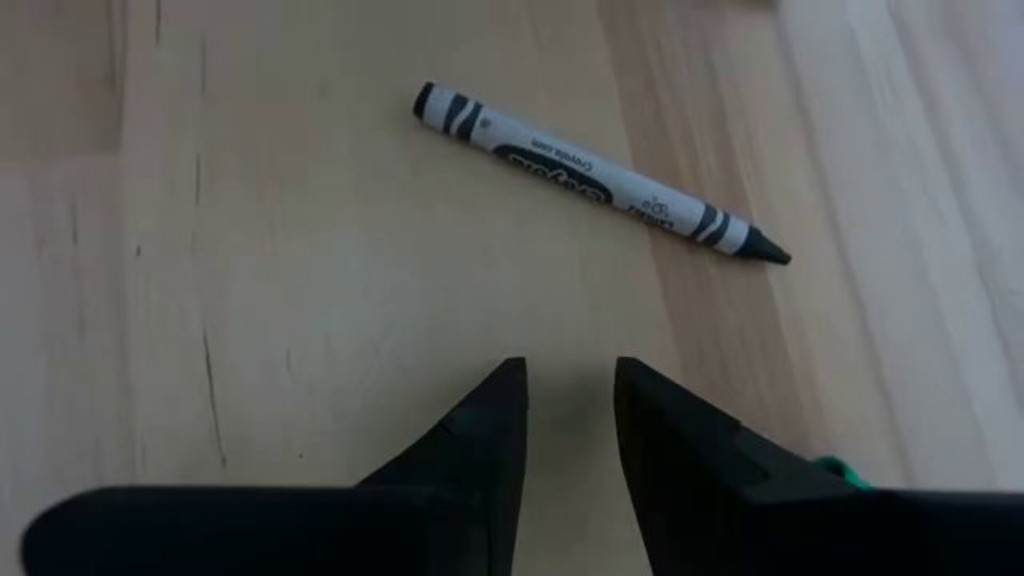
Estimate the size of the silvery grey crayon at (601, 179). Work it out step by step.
True size ≈ 9.1 cm
Opposite edges: (418, 98), (788, 263)
Apparent size = √((788 − 418)² + (263 − 98)²) = 405 px
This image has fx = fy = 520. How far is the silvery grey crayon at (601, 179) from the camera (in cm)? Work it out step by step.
Depth = focal length × true size ÷ apparent size = 520 × 9.1 ÷ 405 = 11.7 cm
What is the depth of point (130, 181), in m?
0.101
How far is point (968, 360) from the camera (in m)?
0.125
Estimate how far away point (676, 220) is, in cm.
11.5
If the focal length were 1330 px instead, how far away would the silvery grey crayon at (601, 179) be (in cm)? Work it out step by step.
Depth = focal length × true size ÷ apparent size = 1330 × 9.1 ÷ 405 = 29.9 cm
